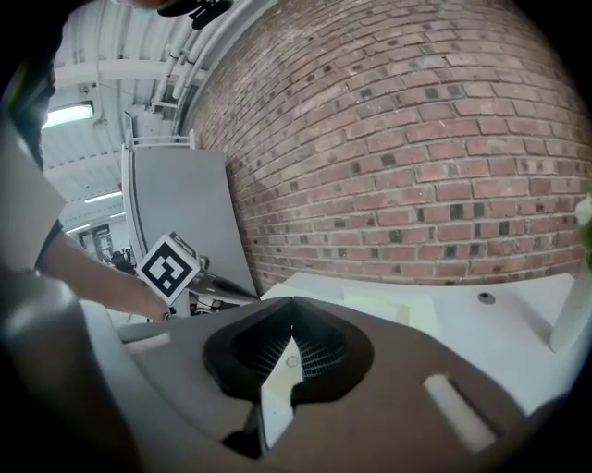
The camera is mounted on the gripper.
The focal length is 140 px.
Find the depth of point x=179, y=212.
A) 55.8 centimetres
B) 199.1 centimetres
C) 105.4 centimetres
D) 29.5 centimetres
A
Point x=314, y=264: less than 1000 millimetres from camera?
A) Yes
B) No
A
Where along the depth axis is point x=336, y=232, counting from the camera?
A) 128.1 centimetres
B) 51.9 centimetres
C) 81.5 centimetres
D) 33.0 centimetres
B
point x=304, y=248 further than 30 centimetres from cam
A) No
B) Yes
B
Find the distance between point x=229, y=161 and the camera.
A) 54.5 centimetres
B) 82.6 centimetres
B
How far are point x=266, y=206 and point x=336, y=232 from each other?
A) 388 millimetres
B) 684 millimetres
A
